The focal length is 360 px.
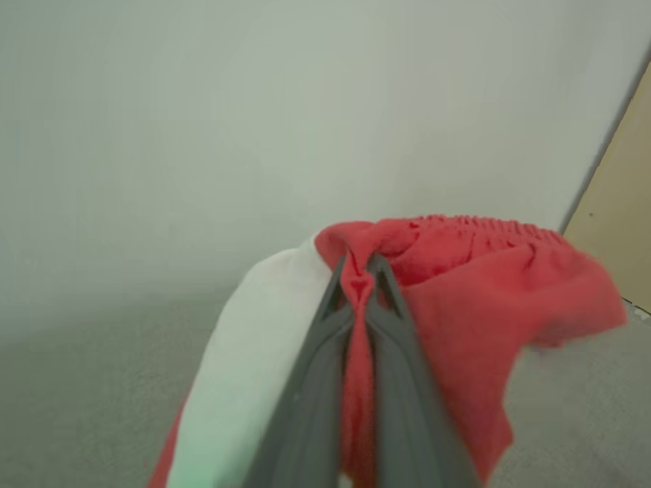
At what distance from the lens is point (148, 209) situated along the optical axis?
420 mm

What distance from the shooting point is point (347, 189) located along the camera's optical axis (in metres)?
0.577

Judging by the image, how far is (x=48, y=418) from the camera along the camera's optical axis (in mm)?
213

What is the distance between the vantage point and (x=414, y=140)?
0.606 metres

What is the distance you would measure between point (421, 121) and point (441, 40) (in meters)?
0.124

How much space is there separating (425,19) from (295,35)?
0.711ft

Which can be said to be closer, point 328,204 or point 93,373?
point 93,373

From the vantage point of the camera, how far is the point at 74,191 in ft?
1.215

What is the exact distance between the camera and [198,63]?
15.03 inches

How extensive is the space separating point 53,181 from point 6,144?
0.047 metres

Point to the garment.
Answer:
(469,308)

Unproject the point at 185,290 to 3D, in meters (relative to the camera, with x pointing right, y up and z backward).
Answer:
(-0.192, -0.065, -0.492)

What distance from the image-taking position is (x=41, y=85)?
1.051 feet

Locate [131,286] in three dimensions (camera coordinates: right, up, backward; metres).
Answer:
(-0.240, -0.053, -0.446)

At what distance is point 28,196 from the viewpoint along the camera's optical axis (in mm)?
350

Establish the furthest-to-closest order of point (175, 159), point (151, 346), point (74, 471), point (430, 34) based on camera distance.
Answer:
point (430, 34)
point (175, 159)
point (151, 346)
point (74, 471)

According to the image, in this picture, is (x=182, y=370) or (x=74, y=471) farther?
(x=182, y=370)

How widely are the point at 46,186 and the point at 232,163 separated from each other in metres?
0.190
